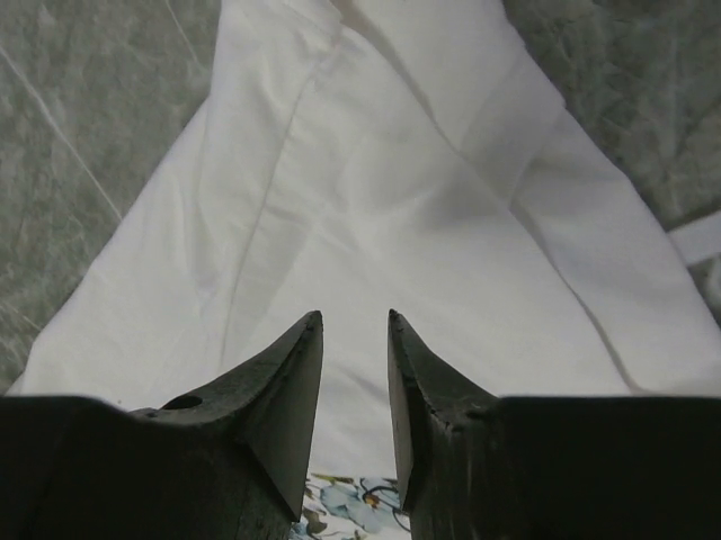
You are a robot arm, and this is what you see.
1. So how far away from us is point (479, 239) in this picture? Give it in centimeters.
17.3 centimeters
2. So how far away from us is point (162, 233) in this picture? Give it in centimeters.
22.6 centimeters
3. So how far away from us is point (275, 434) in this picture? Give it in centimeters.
7.7 centimeters
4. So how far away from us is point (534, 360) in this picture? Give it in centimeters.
19.1 centimeters
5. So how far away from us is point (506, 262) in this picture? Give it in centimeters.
17.4 centimeters
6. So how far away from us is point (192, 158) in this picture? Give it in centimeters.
19.9 centimeters
